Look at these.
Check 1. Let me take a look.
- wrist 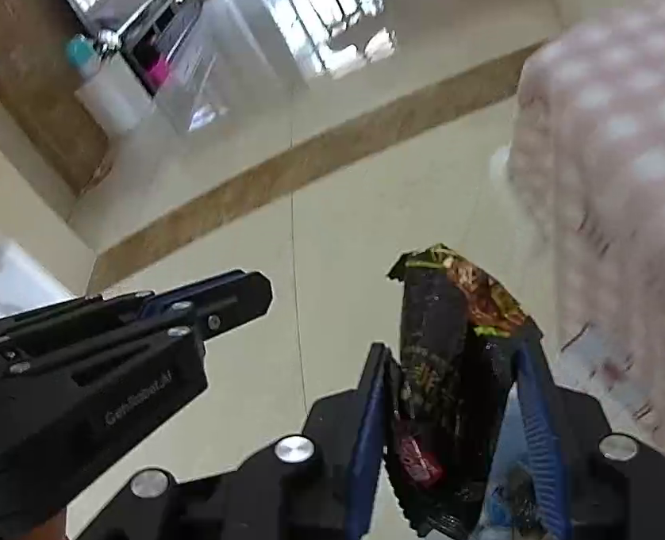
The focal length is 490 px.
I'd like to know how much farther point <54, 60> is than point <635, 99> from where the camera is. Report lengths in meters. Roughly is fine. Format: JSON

{"answer_m": 2.4}

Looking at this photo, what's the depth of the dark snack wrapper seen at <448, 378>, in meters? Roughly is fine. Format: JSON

{"answer_m": 0.1}

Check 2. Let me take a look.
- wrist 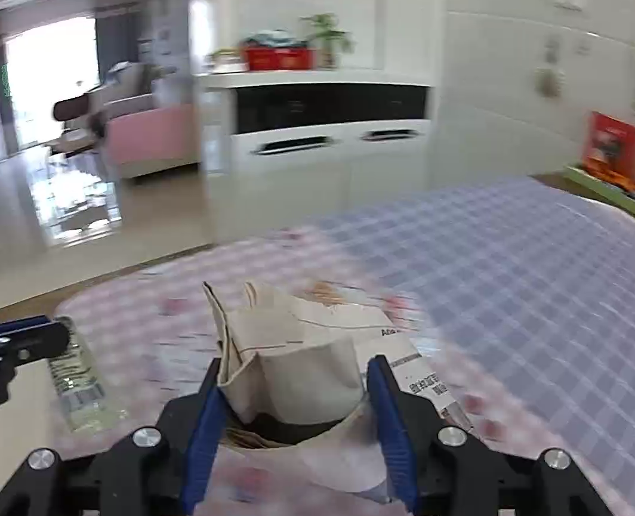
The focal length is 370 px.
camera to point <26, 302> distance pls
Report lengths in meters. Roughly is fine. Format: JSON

{"answer_m": 1.3}

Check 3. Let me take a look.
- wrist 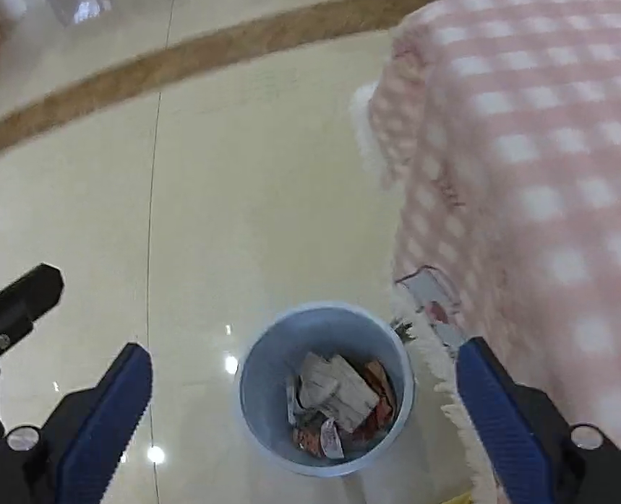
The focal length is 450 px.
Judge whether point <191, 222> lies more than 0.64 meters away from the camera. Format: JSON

{"answer": true}

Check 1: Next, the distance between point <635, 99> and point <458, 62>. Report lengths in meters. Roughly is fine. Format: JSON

{"answer_m": 1.6}

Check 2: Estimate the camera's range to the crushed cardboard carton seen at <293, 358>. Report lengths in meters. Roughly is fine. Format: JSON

{"answer_m": 0.1}

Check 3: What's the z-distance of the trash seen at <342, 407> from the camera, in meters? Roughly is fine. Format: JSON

{"answer_m": 0.7}

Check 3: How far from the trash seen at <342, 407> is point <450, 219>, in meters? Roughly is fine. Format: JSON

{"answer_m": 0.6}

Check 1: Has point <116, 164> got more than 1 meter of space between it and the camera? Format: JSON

{"answer": true}

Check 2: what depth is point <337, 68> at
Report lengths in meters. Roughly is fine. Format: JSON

{"answer_m": 1.4}

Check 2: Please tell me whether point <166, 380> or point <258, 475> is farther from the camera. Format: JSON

{"answer": "point <166, 380>"}

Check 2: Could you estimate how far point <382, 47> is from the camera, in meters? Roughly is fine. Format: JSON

{"answer_m": 1.5}

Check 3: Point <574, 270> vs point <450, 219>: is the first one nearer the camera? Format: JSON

{"answer": true}

